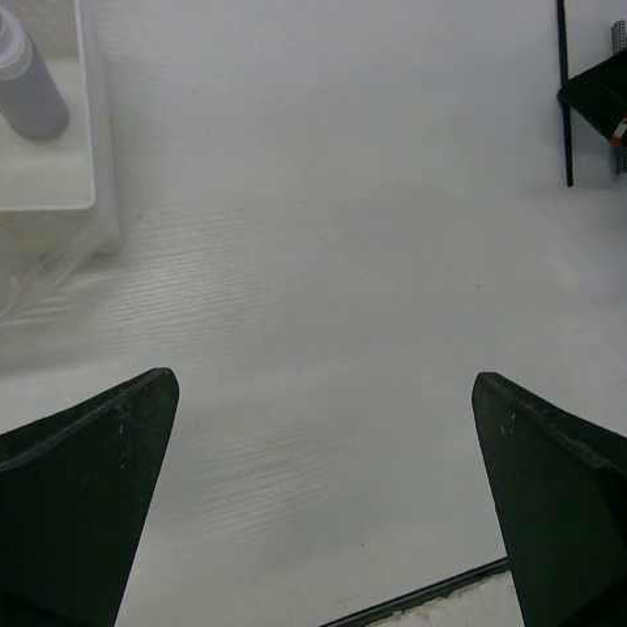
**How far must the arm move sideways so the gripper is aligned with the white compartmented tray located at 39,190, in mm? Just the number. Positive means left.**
164

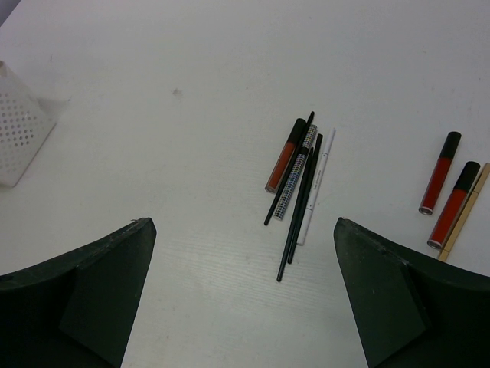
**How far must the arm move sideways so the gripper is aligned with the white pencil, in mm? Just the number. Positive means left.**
-88

